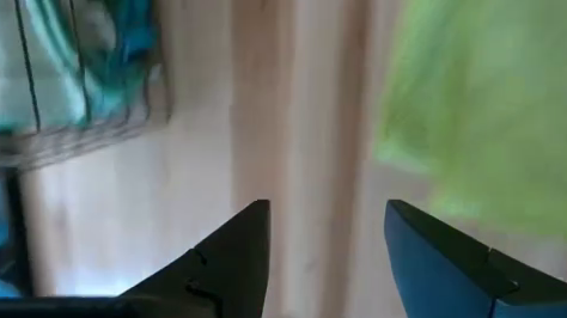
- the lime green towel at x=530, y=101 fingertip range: 9.7 centimeters
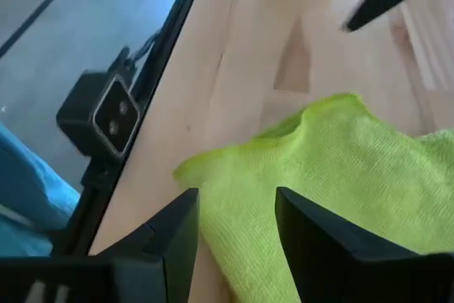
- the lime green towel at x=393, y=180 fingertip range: 11.9 centimeters
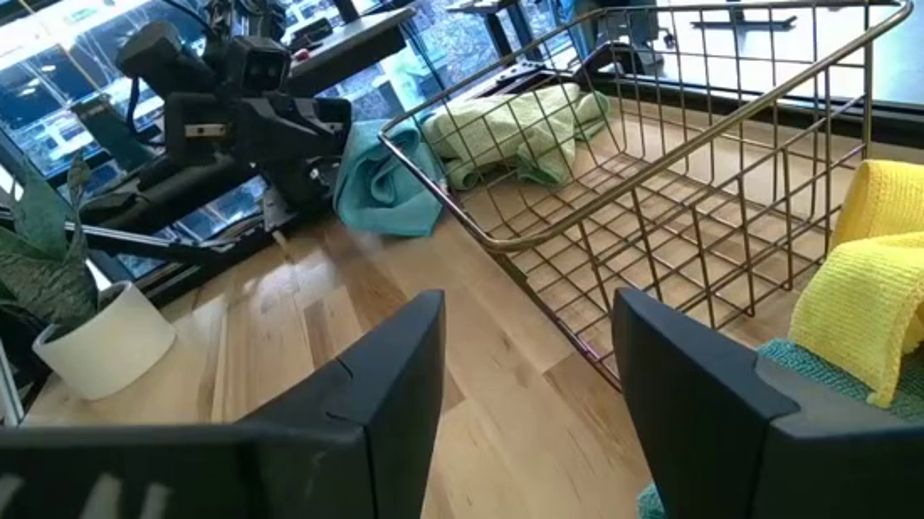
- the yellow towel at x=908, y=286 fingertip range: 13.6 centimeters
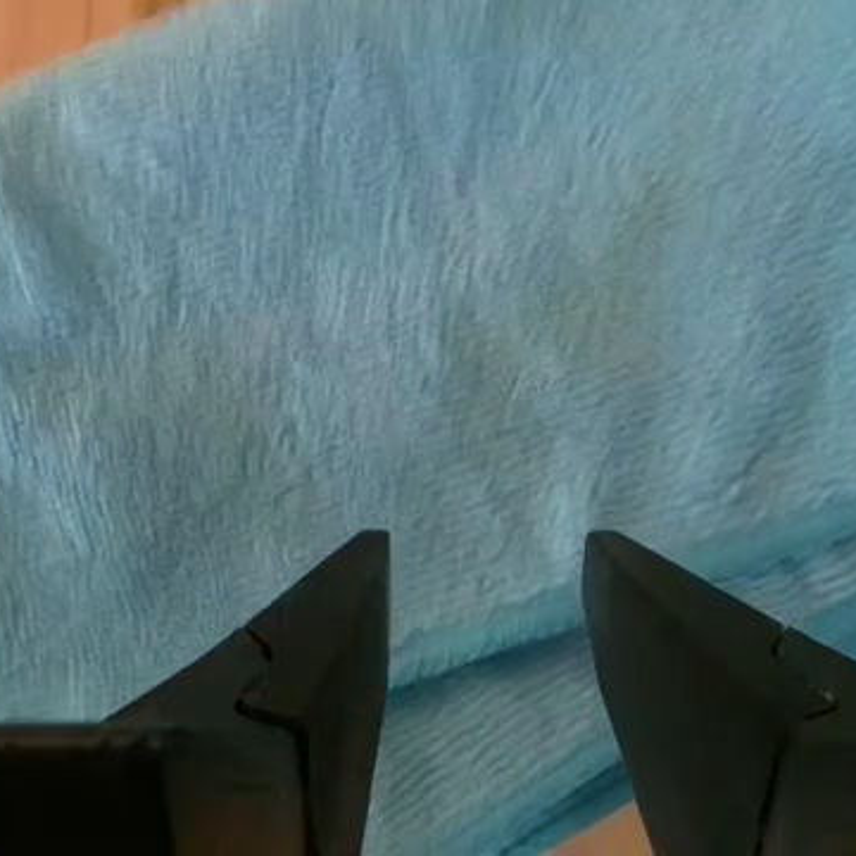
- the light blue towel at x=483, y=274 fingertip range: 6.1 centimeters
